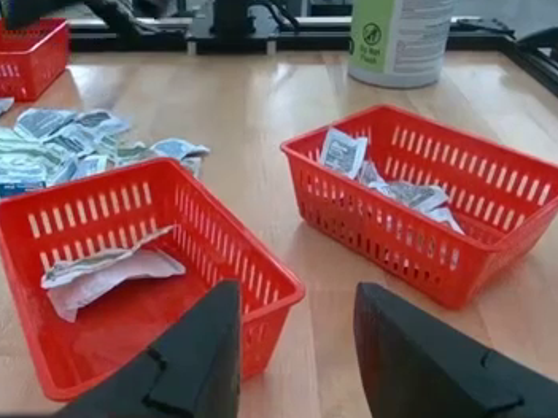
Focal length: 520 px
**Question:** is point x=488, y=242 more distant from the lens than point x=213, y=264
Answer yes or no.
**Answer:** yes

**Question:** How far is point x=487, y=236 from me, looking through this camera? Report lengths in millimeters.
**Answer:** 347 millimeters

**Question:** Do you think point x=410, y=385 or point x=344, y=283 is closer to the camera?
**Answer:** point x=410, y=385

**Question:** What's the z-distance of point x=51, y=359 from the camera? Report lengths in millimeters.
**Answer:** 206 millimeters

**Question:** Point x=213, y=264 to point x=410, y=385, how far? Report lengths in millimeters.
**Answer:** 218 millimeters

